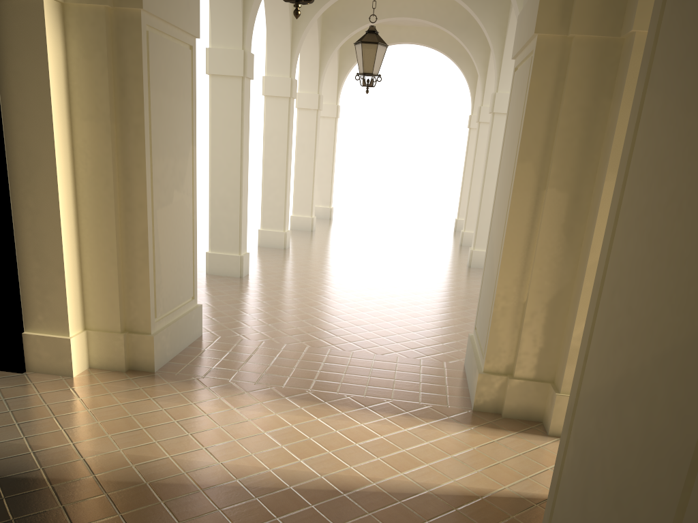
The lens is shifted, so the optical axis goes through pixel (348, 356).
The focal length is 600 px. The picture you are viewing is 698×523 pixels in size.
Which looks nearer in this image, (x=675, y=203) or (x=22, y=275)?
(x=675, y=203)

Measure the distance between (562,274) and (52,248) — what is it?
501cm

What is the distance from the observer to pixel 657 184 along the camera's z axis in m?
2.16

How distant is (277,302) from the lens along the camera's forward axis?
1002cm

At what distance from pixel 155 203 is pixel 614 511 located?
5503 mm

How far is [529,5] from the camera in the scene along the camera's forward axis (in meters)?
5.65

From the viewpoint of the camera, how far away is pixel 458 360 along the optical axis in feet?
25.7

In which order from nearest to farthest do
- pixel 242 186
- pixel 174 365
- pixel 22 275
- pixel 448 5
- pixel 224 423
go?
pixel 224 423 → pixel 22 275 → pixel 174 365 → pixel 242 186 → pixel 448 5

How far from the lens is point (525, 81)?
556 centimetres

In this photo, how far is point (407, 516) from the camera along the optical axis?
4364mm

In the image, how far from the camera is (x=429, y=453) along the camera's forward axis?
210 inches

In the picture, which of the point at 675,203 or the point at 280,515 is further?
the point at 280,515

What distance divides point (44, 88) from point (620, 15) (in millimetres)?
5076

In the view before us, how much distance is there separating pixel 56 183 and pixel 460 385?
4.73 m

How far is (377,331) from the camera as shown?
28.9 feet

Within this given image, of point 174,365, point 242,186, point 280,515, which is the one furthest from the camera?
point 242,186

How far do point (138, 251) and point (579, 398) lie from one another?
4940 millimetres

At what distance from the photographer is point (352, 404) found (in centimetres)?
621

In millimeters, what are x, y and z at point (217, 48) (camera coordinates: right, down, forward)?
(-2272, -5337, 10336)

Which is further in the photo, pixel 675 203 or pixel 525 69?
pixel 525 69

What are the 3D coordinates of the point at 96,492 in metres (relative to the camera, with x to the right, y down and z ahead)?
(-1.84, 0.99, 4.35)

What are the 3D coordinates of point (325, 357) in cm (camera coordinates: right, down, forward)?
(-30, 2, 753)

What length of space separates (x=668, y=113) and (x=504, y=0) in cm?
1300
